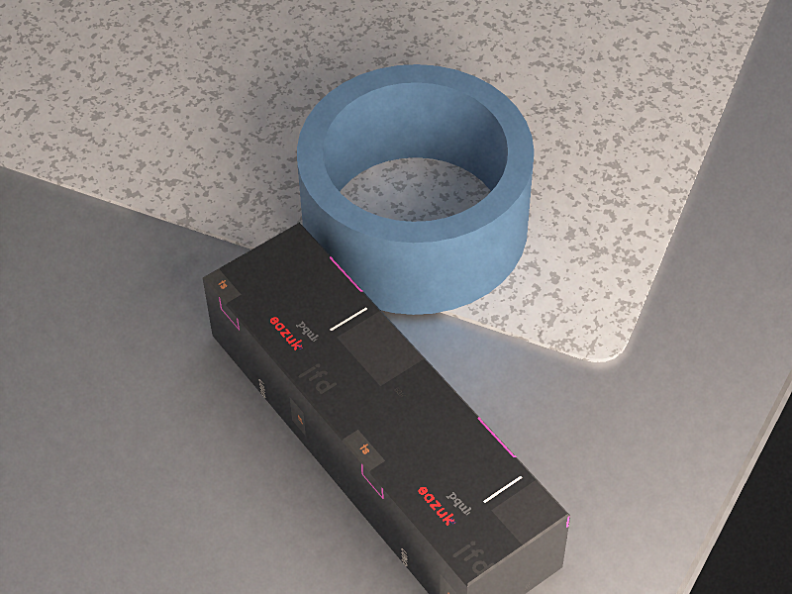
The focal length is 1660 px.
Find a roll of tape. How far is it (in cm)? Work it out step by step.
Position in the image: (421, 130)
Opposite edges: (415, 64), (415, 314)
Apparent span = 314 − 64 = 250 px
Actual span ≈ 10.8 cm
Depth = focal length × actual span / apparent span = 1660 × 10.8 / 250 = 71.7 cm
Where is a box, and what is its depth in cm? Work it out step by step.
Position in the image: (384, 422)
Opposite edges: (328, 472), (437, 371)
Apparent span = √((437 − 328)² + (472 − 371)²) = 149 px
Actual span ≈ 5.9 cm
Depth = focal length × actual span / apparent span = 1660 × 5.9 / 149 = 65.7 cm
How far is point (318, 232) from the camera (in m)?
0.679
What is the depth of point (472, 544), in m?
0.582
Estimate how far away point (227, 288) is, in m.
0.650
